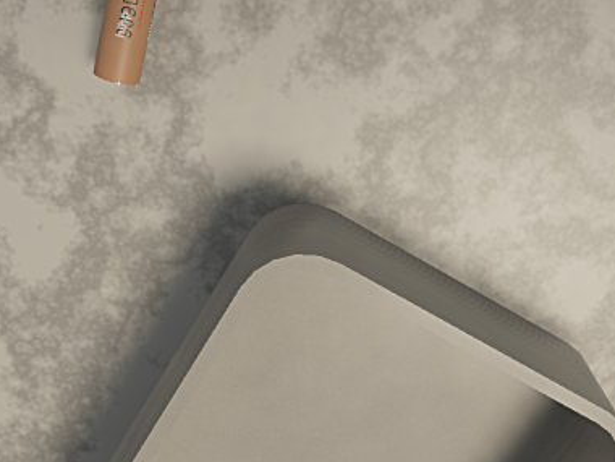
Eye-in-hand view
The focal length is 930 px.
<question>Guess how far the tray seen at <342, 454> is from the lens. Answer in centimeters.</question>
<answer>It's 34.0 centimeters away.</answer>
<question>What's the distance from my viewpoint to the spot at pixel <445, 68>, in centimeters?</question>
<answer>29.5 centimeters from the camera.</answer>
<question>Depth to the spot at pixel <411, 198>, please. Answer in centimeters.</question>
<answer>Roughly 31.0 centimeters from the viewpoint.</answer>
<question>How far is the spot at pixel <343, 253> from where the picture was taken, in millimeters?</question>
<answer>The spot at pixel <343, 253> sits about 277 millimeters away.</answer>
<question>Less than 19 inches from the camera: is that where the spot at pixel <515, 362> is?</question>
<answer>Yes</answer>
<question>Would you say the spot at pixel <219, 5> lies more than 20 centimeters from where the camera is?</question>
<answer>Yes</answer>
